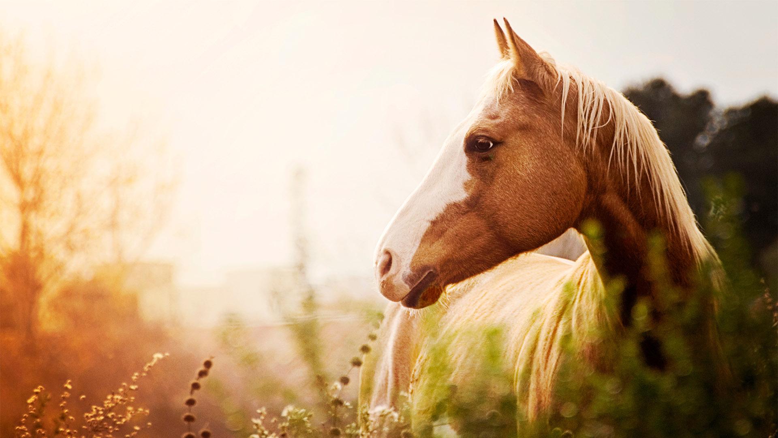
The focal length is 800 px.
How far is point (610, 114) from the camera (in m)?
1.80
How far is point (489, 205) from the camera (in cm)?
183.6
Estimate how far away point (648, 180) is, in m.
1.77
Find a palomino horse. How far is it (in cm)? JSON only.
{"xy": [519, 210], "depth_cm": 183.1}
